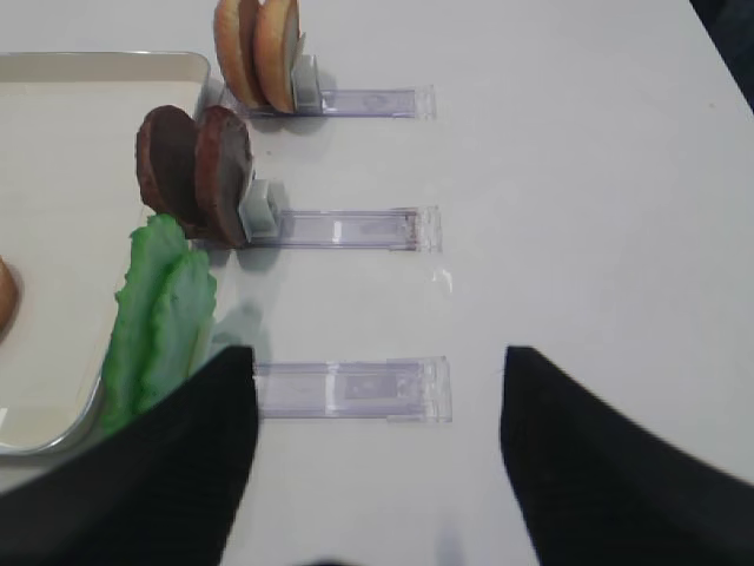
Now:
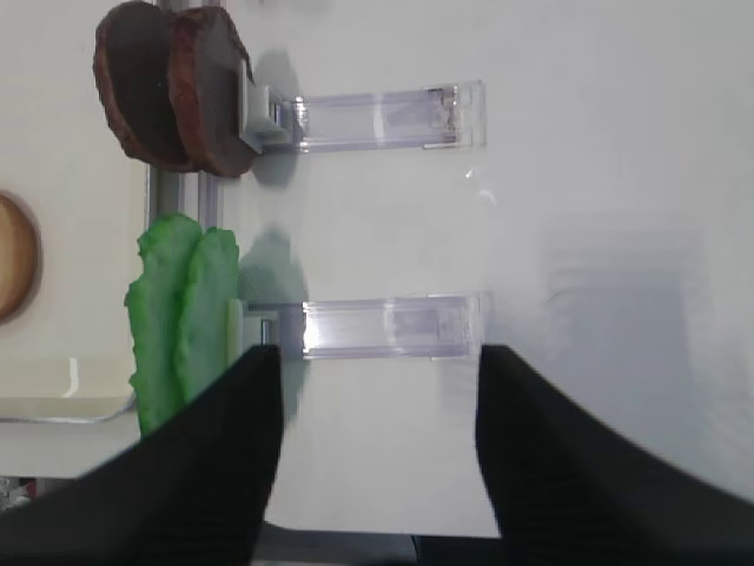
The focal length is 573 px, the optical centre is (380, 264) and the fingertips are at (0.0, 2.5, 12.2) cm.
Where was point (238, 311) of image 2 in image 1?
[208, 335]
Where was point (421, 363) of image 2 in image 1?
[376, 424]
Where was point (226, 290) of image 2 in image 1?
[200, 315]
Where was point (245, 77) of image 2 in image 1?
[250, 178]
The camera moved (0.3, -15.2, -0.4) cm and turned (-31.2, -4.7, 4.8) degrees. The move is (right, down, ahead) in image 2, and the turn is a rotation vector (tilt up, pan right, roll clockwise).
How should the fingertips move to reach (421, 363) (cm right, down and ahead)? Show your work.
Same point in image 1: (376, 424)
Lens distortion: small
Without the rotation = (376, 424) rotated by (31.2, 4.7, -4.8) degrees = (424, 102)
Shift in y = 102 − 363 = -261 px
Pixels from centre = 102 − 264 = -162 px
Depth = (focal length × move down − pixels from centre × move ahead) / shift = (573 × (-15.2) − (-162) × (-0.4)) / (-261) = (-8709.6 − 64.8) / (-261) = -8774.4 / (-261) = 33.6 cm
Right of the camera = (x − centre x) × depth / focal length = (421 − 380) × 33.6 / 573 = 2.4 cm
Down from the camera = (y − centre y) × depth / focal length = (363 − 264) × 33.6 / 573 = 5.8 cm
From the fingertips = (right, down, depth) − fingertips = (2.4, 5.8, 33.6) − (0.0, 2.5, 12.2) = (2.4, 3.3, 21.4) cm
If I closed now, would that point be between the fingertips? no
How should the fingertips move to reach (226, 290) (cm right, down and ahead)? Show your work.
Same point in image 1: (200, 315)
Lens distortion: small
Without the rotation = (200, 315) rotated by (31.2, 4.7, -4.8) degrees = (227, 1)
Shift in y = 1 − 290 = -289 px
Pixels from centre = 1 − 264 = -263 px
Depth = (focal length × move down − pixels from centre × move ahead) / shift = (573 × (-15.2) − (-263) × (-0.4)) / (-289) = (-8709.6 − 105.2) / (-289) = -8814.8 / (-289) = 30.5 cm
Right of the camera = (x − centre x) × depth / focal length = (226 − 380) × 30.5 / 573 = -8.2 cm
Down from the camera = (y − centre y) × depth / focal length = (290 − 264) × 30.5 / 573 = 1.4 cm
From the fingertips = (right, down, depth) − fingertips = (-8.2, 1.4, 30.5) − (0.0, 2.5, 12.2) = (-8.2, -1.1, 18.3) cm
If I closed now, would that point be between the fingertips? no
